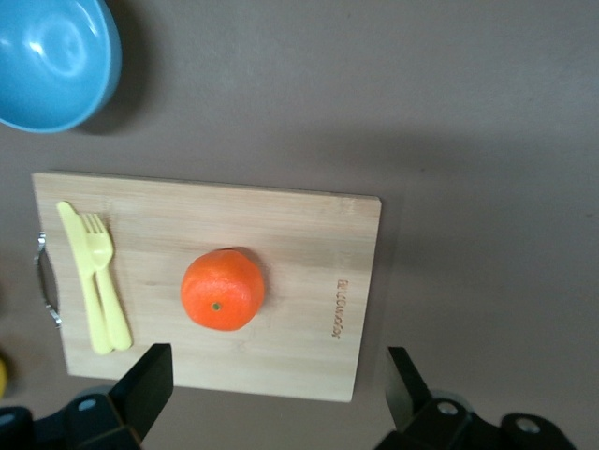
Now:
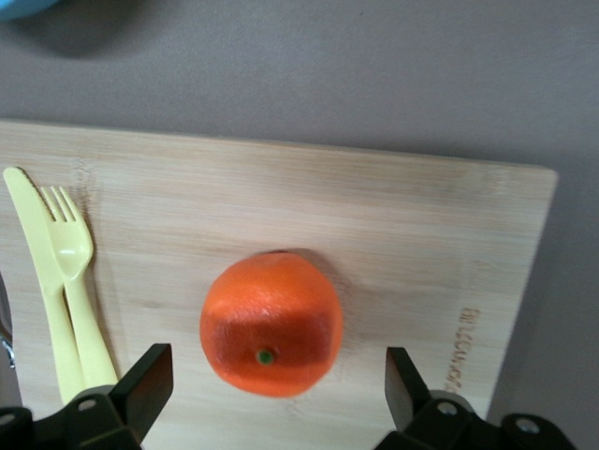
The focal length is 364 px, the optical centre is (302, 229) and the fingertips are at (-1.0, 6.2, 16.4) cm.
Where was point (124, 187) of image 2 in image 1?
[132, 212]
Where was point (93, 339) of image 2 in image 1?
[114, 307]
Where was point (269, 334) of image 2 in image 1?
[218, 296]
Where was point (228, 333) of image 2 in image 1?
[196, 297]
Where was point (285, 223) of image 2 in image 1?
[230, 232]
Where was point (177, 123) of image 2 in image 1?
[163, 173]
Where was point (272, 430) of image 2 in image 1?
[230, 362]
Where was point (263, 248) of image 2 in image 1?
[217, 247]
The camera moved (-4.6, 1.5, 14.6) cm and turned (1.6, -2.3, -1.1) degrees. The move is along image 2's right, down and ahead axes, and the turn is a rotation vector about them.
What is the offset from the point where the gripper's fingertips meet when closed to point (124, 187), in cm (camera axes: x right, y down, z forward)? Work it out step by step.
Match in image 1: (132, 212)
Lens distortion: small
Corrected for the turn = (132, 212) rotated by (-1.6, 2.3, 1.1) degrees = (150, 219)
Disparity in y = 219 − 187 = 32 px
Pixels from centre = 219 − 229 = -10 px
Depth = (focal length × move down − pixels from centre × move ahead) ÷ disparity = (364 × 1.5 − (-10) × 14.6) ÷ 32 = (546 − (-146)) ÷ 32 = 692 ÷ 32 = 21.6 cm
Right of the camera = (x − centre x) × depth ÷ focal length = (124 − 302) × 21.6 ÷ 364 = -10.6 cm
Down from the camera = (y − centre y) × depth ÷ focal length = (187 − 229) × 21.6 ÷ 364 = -2.5 cm
From the fingertips = (right, down, depth) − fingertips = (-10.6, -2.5, 21.6) − (-1.0, 6.2, 16.4) = (-9.6, -8.7, 5.2) cm
Between the fingers? no
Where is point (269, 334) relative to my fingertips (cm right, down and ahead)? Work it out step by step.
Match in image 1: (218, 296)
Lens distortion: small
Corrected for the turn = (218, 296) rotated by (-1.6, 2.3, 1.1) degrees = (231, 304)
Disparity in x = 231 − 269 = -38 px
Pixels from centre = 231 − 302 = -71 px
Depth = (focal length × move right − pixels from centre × move ahead) ÷ disparity = (364 × (-4.6) − (-71) × 14.6) ÷ (-38) = (-1674.4 − (-1036.6)) ÷ (-38) = -637.8 ÷ (-38) = 16.8 cm
Right of the camera = (x − centre x) × depth ÷ focal length = (269 − 302) × 16.8 ÷ 364 = -1.5 cm
Down from the camera = (y − centre y) × depth ÷ focal length = (334 − 229) × 16.8 ÷ 364 = 4.8 cm
From the fingertips = (right, down, depth) − fingertips = (-1.5, 4.8, 16.8) − (-1.0, 6.2, 16.4) = (-0.5, -1.4, 0.4) cm
Between the fingers? maybe
